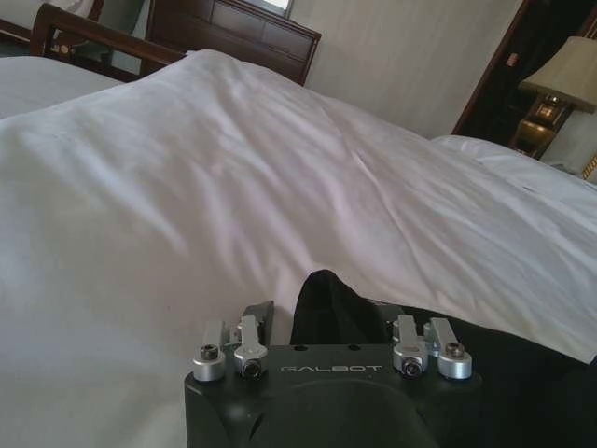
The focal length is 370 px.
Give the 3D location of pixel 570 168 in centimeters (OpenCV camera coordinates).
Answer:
(153.2, -34.7, 208.4)

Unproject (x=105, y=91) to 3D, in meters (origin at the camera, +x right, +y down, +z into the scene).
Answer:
(-0.291, -0.204, 0.542)

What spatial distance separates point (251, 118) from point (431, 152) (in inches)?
25.00

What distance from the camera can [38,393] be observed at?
118 mm

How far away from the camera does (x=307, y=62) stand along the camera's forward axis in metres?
2.714

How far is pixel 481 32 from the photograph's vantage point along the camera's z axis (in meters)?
3.180

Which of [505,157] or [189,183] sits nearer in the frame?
[189,183]

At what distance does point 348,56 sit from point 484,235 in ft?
10.116

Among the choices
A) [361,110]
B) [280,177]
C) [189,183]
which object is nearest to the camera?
[189,183]

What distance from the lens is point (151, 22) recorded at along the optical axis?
98.44 inches

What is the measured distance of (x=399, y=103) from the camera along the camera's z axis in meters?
3.400

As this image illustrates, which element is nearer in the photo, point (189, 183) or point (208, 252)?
point (208, 252)

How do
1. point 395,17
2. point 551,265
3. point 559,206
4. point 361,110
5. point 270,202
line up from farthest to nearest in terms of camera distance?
point 395,17 → point 361,110 → point 559,206 → point 551,265 → point 270,202

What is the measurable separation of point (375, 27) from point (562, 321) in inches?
129.41

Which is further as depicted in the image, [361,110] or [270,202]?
[361,110]

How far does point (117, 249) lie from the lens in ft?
0.627

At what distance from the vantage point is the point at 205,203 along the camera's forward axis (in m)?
0.282

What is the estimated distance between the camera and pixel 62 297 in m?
0.151

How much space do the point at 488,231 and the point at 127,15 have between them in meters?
2.905

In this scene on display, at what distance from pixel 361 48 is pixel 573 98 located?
5.569ft

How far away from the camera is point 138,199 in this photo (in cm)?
24.4

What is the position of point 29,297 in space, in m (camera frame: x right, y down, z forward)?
(-0.108, 0.027, 0.145)

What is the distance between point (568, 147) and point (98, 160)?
2.762 meters
